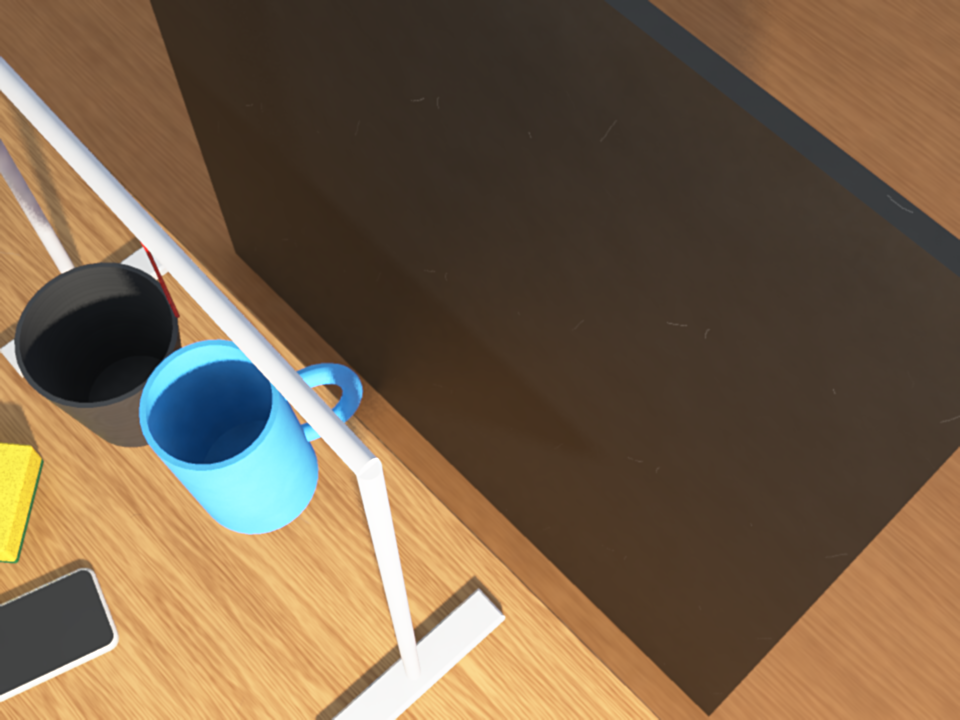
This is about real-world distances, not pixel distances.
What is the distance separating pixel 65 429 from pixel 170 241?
0.502m

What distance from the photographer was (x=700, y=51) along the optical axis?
2.610 feet

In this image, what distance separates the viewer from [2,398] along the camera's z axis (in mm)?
1075

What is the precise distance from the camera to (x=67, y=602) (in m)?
0.993

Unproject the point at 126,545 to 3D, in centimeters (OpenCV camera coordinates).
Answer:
(-28.0, 14.7, 102.1)

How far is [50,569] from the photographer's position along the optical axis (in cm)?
101.3

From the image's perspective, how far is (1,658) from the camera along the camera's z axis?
3.199 feet

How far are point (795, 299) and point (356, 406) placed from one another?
35.5 centimetres

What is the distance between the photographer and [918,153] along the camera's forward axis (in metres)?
2.151

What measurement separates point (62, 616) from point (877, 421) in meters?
0.624

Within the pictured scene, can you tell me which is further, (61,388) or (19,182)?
(19,182)

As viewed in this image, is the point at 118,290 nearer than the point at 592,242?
Yes

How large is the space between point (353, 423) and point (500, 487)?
0.744 meters

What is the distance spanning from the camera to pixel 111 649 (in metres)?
0.985

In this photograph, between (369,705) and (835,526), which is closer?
(369,705)

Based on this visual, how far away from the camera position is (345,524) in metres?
1.029

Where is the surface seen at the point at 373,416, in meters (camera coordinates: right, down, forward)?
(-0.161, 0.085, 1.947)

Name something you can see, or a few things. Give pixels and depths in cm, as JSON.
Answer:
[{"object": "cup", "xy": [97, 345], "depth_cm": 79.5}]
